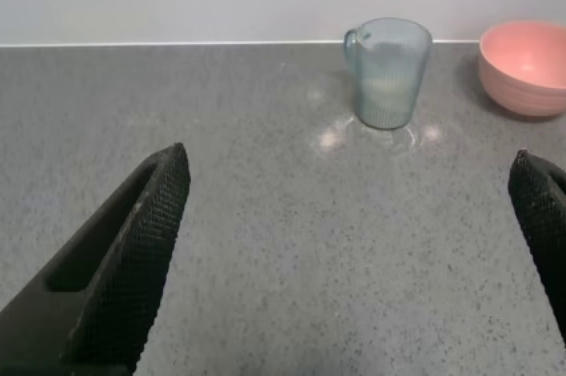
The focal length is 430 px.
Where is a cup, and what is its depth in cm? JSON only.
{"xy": [387, 72], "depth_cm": 46.2}
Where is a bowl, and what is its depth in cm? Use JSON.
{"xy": [543, 67], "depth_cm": 55.6}
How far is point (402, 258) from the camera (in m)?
0.408
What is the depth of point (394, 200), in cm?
45.5
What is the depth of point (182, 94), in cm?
59.2
